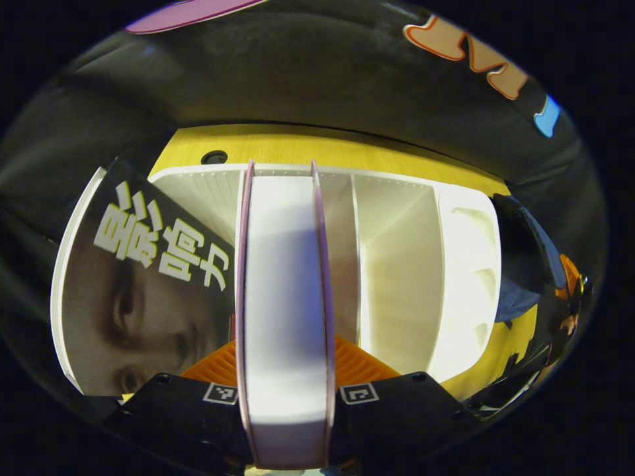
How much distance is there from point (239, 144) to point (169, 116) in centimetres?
18.3

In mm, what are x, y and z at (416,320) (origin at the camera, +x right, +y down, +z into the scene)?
(106, 95, 189)

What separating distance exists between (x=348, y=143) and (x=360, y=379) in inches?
19.14

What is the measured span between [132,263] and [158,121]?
44.7 centimetres

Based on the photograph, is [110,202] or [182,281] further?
[182,281]

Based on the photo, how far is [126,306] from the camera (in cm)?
7.3

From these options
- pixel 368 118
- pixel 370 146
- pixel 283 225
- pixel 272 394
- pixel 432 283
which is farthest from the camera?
pixel 370 146

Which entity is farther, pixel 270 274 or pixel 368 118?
pixel 368 118

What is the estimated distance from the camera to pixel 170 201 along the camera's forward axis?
123mm

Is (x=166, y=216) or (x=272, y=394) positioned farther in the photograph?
(x=166, y=216)

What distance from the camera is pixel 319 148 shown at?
0.42 m

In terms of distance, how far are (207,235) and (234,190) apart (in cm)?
5.1

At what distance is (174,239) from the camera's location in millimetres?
126

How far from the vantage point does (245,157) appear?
1.242 ft

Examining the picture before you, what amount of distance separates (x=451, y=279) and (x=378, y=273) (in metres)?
0.14

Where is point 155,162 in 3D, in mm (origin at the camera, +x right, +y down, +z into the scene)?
(-413, -232, 398)

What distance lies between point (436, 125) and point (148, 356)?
0.56 metres

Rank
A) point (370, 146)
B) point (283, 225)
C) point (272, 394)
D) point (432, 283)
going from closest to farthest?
point (272, 394) → point (283, 225) → point (432, 283) → point (370, 146)

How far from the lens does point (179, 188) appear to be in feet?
0.48

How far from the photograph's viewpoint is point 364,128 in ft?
1.28

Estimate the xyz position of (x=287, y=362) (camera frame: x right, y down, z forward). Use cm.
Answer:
(-1.1, 5.8, 7.2)

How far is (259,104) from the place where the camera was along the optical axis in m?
0.31

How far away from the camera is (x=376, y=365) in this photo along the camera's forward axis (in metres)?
0.09
